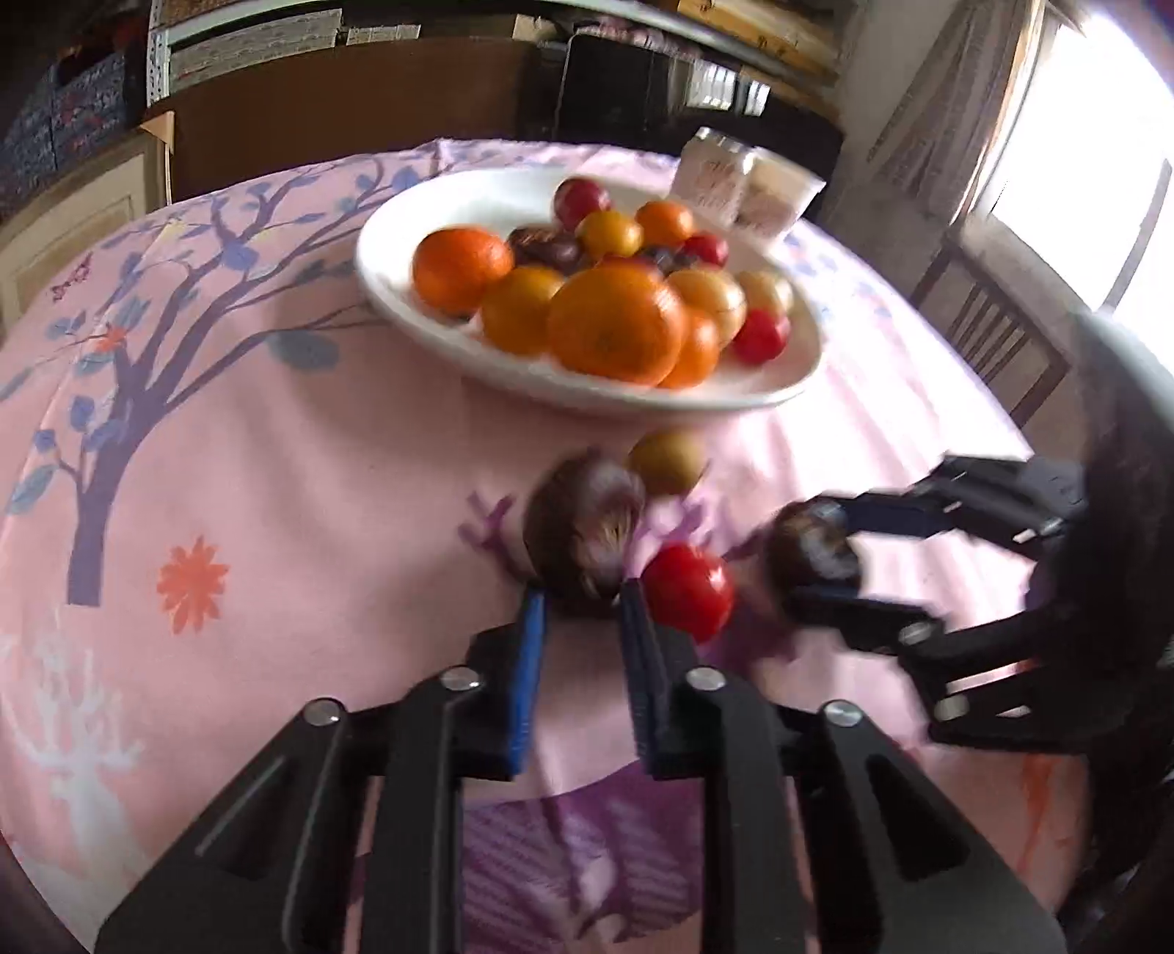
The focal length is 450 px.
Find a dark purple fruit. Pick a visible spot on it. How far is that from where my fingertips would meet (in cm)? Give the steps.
Where the fingertips would meet: pixel (579, 601), depth ≈ 13.1 cm
Dark purple fruit: pixel (585, 511), depth ≈ 11.4 cm
Forward = object depth - fingertip depth = 11.4 - 13.1 = -1.7 cm
Right of the fingertips ≈ 0.1 cm
Down from the fingertips ≈ -2.8 cm
Distance = √(forward² + right² + down²) = √((-1.7)² + 0.1² + (-2.8)²) = 3.3 cm
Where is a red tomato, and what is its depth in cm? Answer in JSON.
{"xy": [687, 584], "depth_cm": 11.9}
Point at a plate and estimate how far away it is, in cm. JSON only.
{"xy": [499, 200], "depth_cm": 26.0}
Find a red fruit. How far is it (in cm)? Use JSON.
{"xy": [764, 336], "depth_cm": 20.1}
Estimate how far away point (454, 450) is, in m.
0.156
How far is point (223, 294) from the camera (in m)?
0.180
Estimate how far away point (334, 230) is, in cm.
24.0
